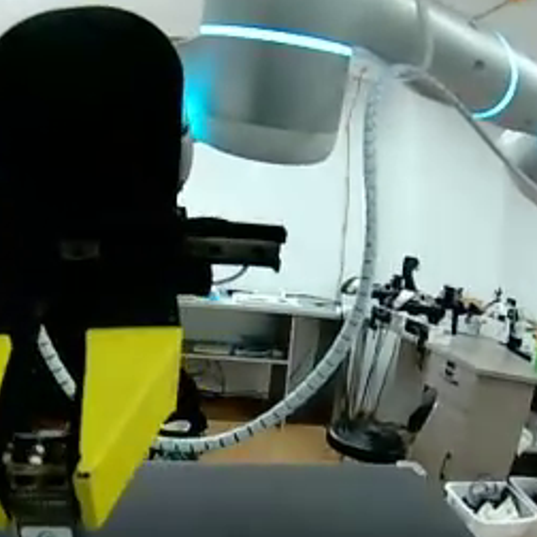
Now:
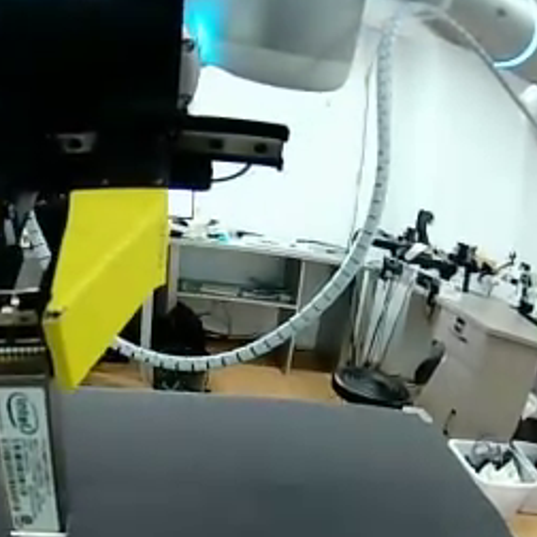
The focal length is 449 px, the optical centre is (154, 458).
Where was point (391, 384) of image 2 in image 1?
[384, 433]
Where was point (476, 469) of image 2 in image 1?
[474, 510]
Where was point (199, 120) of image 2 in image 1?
[198, 222]
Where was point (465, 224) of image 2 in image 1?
[450, 264]
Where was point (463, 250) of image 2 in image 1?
[449, 293]
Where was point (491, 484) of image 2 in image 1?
[489, 524]
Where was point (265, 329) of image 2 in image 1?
[259, 388]
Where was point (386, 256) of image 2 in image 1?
[375, 305]
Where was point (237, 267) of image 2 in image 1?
[229, 325]
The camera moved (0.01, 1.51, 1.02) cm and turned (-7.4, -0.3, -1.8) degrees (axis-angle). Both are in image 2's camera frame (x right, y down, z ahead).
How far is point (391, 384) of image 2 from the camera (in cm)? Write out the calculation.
Match in image 1: (384, 433)
Lens distortion: too large to triangulate
Estimated depth ≈ 157.6 cm
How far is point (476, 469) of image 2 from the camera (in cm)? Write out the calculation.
Match in image 1: (474, 510)
Lens distortion: too large to triangulate
Estimated depth ≈ 148.8 cm
